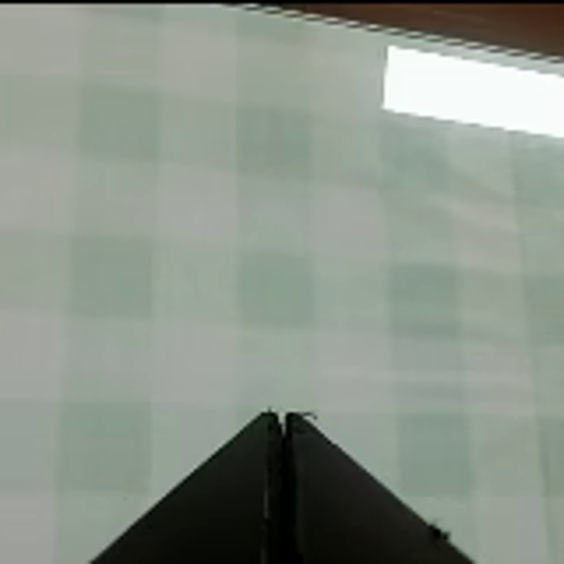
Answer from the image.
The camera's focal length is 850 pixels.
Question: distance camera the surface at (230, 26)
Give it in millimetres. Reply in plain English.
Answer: Somewhere near 443 mm.

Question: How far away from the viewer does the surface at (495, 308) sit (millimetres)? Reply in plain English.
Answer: The camera is 434 mm from the surface at (495, 308).

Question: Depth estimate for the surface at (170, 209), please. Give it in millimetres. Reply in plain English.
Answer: Around 401 mm.

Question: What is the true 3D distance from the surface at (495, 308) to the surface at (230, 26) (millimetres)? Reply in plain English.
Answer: Best guess: 200 mm.

